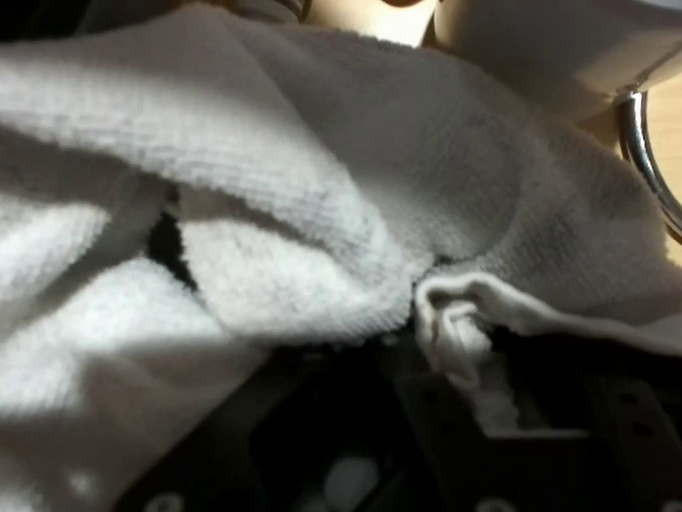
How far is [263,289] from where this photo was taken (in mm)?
109

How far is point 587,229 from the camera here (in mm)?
110

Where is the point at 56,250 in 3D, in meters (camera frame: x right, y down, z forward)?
(-0.058, -0.001, 0.108)

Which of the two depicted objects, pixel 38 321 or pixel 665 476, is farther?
pixel 38 321

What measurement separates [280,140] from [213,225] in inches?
0.95

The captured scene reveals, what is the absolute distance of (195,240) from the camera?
0.111 m

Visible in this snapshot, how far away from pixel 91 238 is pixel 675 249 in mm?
230

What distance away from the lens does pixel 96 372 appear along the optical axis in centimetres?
11.6

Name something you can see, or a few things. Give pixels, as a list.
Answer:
- towel (458, 331)

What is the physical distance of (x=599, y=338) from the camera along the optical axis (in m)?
0.108

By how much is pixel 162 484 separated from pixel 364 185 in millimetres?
66

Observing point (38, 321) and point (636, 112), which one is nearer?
point (38, 321)

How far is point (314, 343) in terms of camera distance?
116 mm

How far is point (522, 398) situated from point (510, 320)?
0.019 m

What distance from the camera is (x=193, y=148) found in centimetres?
9.4

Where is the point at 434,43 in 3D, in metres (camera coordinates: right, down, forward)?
(0.040, -0.092, 0.224)

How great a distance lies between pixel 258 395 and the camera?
0.104 metres
